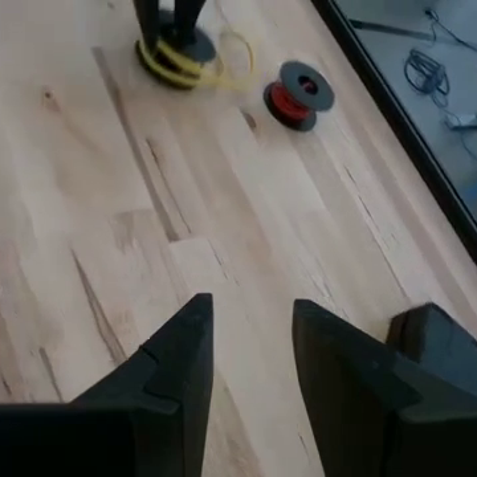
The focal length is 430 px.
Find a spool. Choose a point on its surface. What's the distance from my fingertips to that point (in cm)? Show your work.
Where the fingertips would meet: at (257, 315), depth: about 10.9 cm
Spool: at (300, 94), depth: about 42.7 cm
Forward = object depth - fingertip depth = 42.7 - 10.9 = 31.8 cm
Right of the fingertips: about 7.4 cm
Down from the fingertips: about -16.5 cm
Straight-line distance = sqrt(forward^2 + right^2 + down^2) = sqrt(31.8^2 + 7.4^2 + (-16.5)^2) = 36.6 cm
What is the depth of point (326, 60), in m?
0.548
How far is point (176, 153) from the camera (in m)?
0.365
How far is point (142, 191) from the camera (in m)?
0.333
